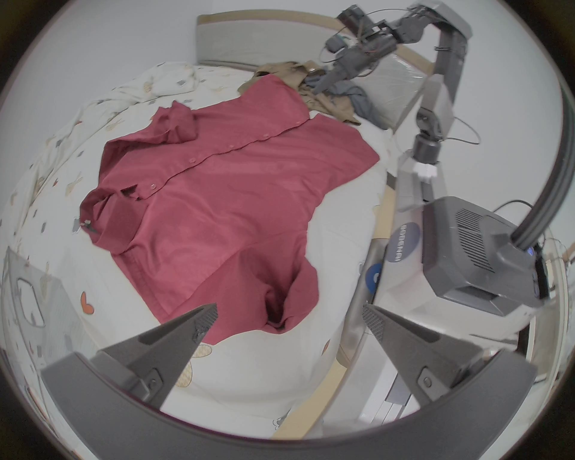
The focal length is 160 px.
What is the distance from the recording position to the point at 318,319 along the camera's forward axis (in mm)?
197

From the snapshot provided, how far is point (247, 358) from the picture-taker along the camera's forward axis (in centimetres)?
15.6

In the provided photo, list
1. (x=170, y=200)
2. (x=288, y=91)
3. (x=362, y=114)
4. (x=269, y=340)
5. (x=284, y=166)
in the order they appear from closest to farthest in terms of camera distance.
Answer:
(x=269, y=340), (x=170, y=200), (x=284, y=166), (x=288, y=91), (x=362, y=114)

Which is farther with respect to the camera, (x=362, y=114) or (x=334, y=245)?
(x=362, y=114)

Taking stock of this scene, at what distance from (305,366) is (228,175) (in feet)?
1.076

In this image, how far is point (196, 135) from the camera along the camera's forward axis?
0.978 ft

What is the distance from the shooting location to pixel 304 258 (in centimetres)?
19.8

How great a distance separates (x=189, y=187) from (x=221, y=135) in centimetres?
17.3

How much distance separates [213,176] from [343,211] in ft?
0.824

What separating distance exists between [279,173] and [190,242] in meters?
0.192

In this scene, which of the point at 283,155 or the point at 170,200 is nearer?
the point at 170,200

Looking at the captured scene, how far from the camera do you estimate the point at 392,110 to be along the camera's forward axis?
1.706ft

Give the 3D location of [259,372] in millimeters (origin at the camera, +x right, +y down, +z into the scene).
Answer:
(-35, 177, 150)

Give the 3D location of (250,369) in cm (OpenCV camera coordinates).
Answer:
(-4.6, 17.3, 15.0)

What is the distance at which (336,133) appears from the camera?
372mm

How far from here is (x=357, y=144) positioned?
0.372 m

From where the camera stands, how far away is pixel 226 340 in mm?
161

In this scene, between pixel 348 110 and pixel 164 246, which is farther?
pixel 348 110

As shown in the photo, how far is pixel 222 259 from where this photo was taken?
0.191 m

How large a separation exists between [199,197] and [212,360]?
9.43 inches

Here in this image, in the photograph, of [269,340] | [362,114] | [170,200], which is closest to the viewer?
[269,340]

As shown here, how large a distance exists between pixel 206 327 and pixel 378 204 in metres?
0.376

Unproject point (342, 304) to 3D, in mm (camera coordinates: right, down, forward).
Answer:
(84, 112, 215)
